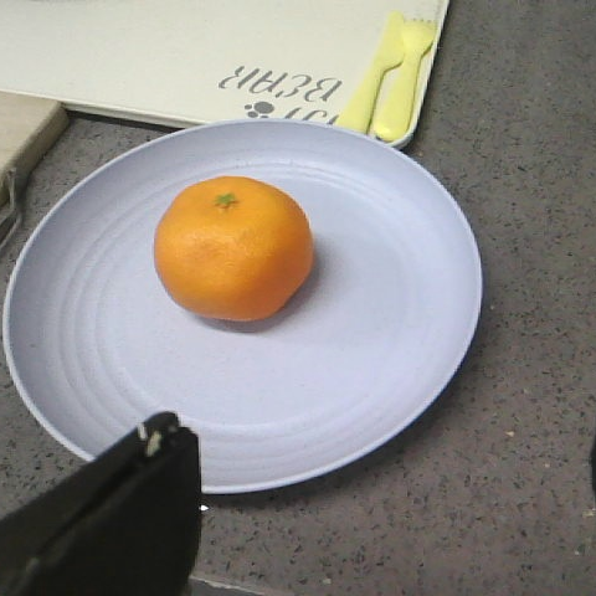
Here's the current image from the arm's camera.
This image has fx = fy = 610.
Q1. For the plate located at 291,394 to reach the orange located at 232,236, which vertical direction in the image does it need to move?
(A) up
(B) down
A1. (A) up

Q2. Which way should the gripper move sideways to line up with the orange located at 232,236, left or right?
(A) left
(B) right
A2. (A) left

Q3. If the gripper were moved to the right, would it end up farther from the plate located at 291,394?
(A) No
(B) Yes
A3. (B) Yes

